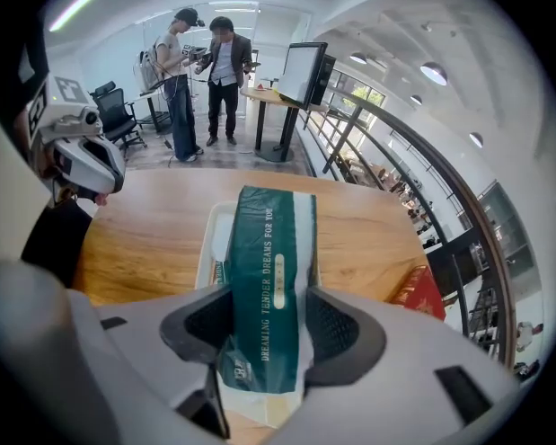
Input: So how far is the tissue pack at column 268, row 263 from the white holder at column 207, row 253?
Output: 3.0 inches.
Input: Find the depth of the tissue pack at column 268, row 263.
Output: 3.5 inches.
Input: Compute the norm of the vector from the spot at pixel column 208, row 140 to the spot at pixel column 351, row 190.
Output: 78.9 inches.
